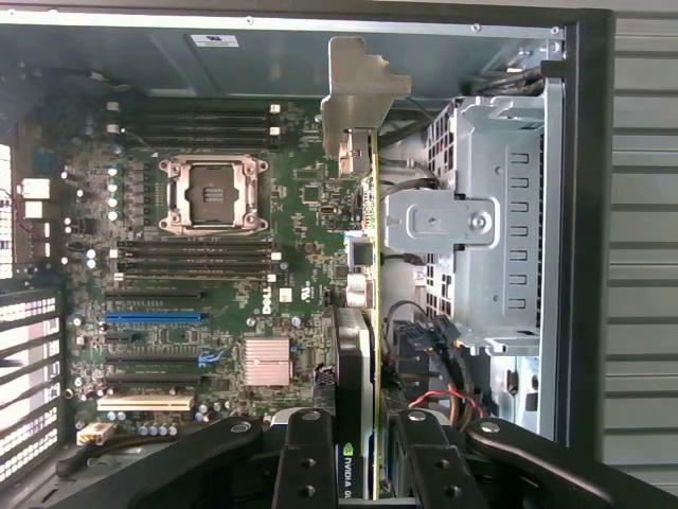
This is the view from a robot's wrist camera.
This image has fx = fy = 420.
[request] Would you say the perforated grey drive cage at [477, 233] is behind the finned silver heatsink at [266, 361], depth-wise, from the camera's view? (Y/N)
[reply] N
